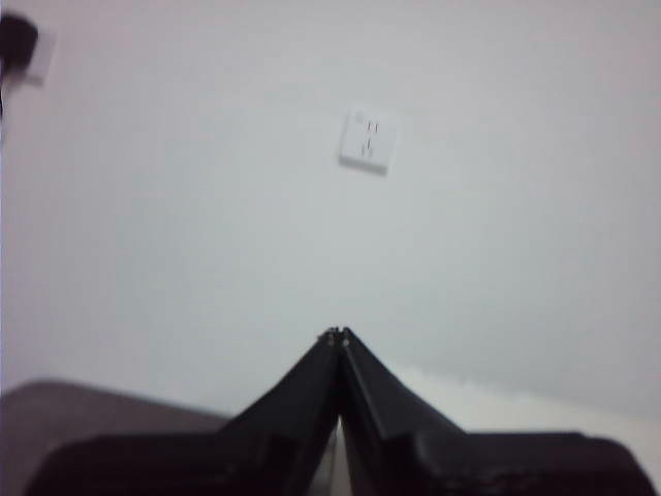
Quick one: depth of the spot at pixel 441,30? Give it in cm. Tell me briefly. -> Looks like 82.9 centimeters.
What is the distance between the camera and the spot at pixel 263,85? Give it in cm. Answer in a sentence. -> I'd say 80.8 centimeters.
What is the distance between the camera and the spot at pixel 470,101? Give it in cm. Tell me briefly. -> About 83.1 centimeters.
